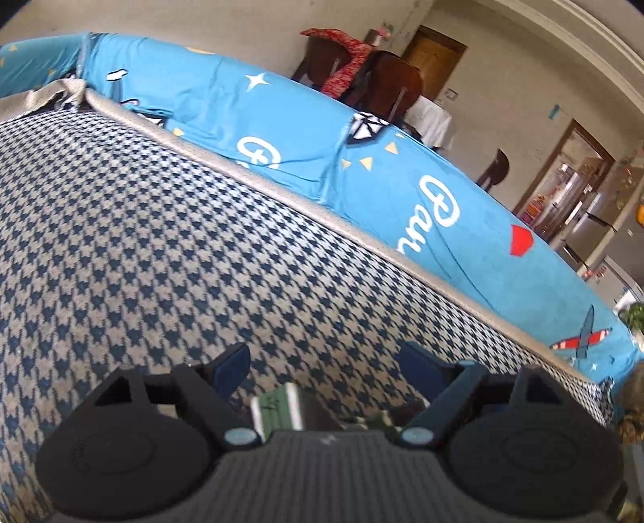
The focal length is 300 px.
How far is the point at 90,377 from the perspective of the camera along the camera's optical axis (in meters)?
0.153

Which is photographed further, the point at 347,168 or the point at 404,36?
the point at 404,36

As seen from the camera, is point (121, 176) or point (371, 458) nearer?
point (371, 458)

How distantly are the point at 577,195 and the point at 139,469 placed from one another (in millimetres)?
4702

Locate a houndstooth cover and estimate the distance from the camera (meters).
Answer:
(141,225), 0.280 meters

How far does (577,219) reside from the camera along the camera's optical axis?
1957 mm

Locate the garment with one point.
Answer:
(282, 410)

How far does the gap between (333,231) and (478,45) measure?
13.840 ft

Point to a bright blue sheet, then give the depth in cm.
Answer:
(282,116), 42.2 cm

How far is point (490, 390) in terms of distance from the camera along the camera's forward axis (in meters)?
0.076

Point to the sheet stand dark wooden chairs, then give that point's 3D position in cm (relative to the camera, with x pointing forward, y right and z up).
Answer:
(387, 79), at (121.8, 28.5, 96.9)

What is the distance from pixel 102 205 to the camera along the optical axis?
0.270m

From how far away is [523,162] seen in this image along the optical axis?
10.165ft

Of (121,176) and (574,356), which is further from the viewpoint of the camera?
(574,356)

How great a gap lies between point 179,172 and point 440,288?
434 mm

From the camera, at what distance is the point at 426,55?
123.10 inches

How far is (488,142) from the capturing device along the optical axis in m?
3.204

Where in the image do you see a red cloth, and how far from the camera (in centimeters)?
[358,60], 120.2 centimeters

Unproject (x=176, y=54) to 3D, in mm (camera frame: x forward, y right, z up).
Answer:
(394, -289, 424)

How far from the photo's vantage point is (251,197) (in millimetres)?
406

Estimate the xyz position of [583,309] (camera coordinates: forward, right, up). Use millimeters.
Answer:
(460, 536, -67)

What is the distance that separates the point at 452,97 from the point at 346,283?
4052mm
